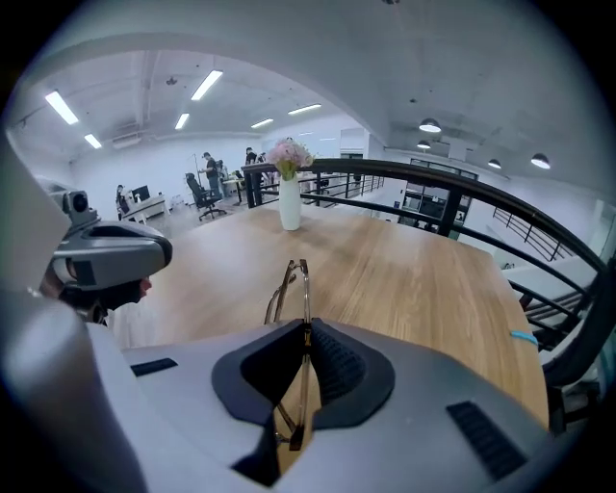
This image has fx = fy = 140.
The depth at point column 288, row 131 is 438 cm.
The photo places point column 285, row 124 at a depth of 427 cm.
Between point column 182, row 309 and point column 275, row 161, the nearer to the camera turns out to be point column 182, row 309.
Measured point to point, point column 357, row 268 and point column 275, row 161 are 34 cm apart.
